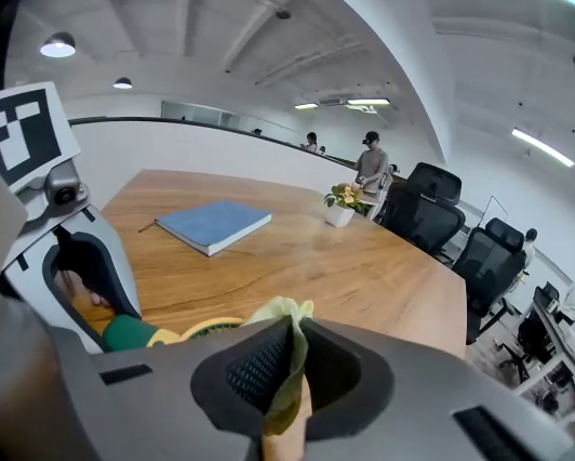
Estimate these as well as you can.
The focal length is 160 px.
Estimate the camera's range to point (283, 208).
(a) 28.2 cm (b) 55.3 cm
(b)
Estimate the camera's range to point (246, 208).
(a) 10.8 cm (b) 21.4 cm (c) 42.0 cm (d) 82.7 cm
(c)
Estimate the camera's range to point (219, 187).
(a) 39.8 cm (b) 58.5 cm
(b)
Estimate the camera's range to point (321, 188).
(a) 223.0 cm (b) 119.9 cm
(b)
